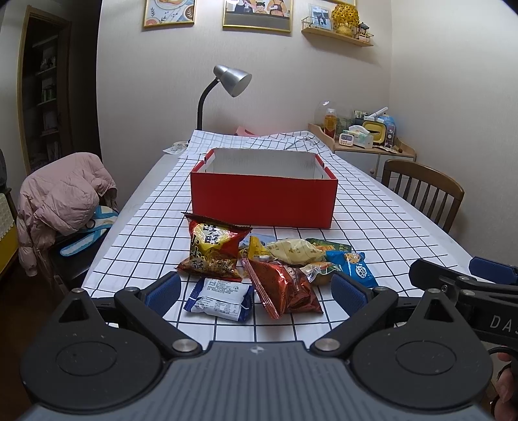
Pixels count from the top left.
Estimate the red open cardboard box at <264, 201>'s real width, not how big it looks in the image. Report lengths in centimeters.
About 27.9 centimeters.
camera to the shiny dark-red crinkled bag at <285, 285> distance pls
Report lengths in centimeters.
Roughly 26.0 centimeters from the viewpoint.
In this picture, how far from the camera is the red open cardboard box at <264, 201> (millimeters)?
458 millimeters, roughly.
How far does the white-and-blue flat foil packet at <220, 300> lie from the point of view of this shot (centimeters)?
Roughly 29.1 centimeters from the viewpoint.
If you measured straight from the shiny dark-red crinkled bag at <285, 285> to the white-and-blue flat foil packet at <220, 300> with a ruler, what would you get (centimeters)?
About 8.8 centimeters apart.
